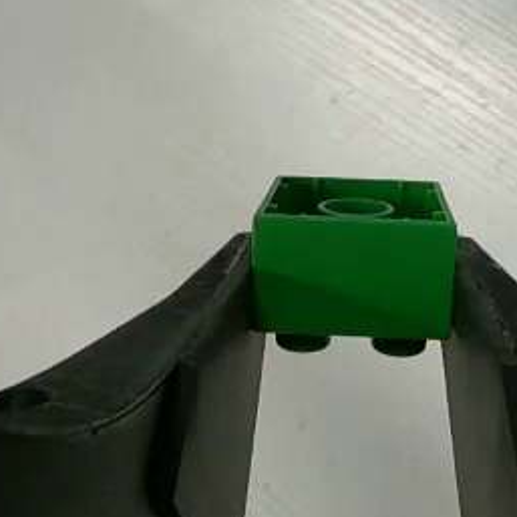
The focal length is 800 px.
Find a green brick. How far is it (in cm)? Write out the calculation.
Location: (351, 254)
Endpoints: (251, 254), (454, 262)
Size in pixels = √((454 − 251)² + (262 − 254)²) = 203 px
True size ≈ 3.2 cm
Distance = focal length × true size ÷ size in pixels = 800 × 3.2 ÷ 203 = 12.6 cm
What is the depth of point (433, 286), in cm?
12.4
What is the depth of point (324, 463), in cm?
30.3
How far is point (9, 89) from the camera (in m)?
0.374
